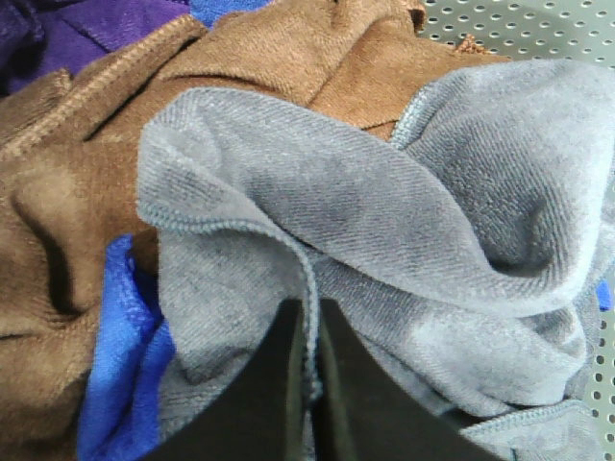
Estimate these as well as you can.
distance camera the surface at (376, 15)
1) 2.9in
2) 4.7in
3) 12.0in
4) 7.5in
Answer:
4
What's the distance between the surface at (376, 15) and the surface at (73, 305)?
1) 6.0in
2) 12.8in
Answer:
1
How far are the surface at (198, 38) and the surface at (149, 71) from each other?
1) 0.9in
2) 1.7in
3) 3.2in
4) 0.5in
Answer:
1
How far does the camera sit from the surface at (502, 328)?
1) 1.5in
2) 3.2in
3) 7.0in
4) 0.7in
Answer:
3
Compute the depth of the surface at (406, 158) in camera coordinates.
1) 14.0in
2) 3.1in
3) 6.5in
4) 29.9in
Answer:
3
